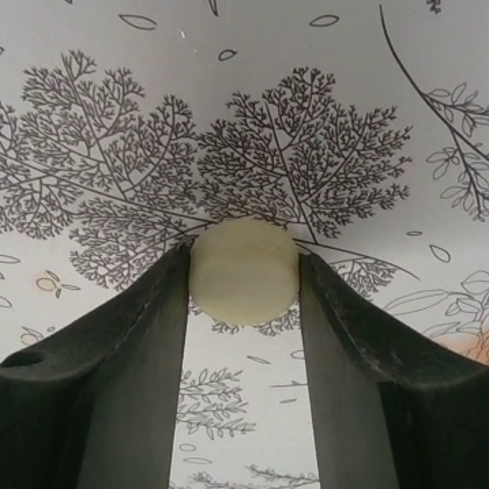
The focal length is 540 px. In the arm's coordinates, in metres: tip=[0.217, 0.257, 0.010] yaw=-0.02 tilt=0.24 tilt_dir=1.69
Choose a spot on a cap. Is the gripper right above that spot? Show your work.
Cap: pixel (244, 273)
Going straight down, the gripper lands at: (242, 261)
Gap right in the picture: about 0.001 m
Gap up in the picture: about 0.007 m (measured in the arm's xy plane; from this camera angle, the point appears below the landing spot)
Picture right, in the arm's axes = (cos(yaw), sin(yaw)) = (cos(-0.02), sin(-0.02)) = (1.000, -0.020)
Picture up, in the arm's axes = (-sin(yaw), cos(yaw)) = (0.020, 1.000)
Move = gap right * picture right + gap up * picture up = 0.001 * (1.000, -0.020) + 0.007 * (0.020, 1.000) = (0.001, 0.007) m
Goal = tip + move = (0.217, 0.257) + (0.001, 0.007) = (0.218, 0.264) m
Distance to move = sqrt(0.001^2 + 0.007^2) = 0.007 m
Lined up (within 0.02 m)? 0.007 < 0.02, so yes
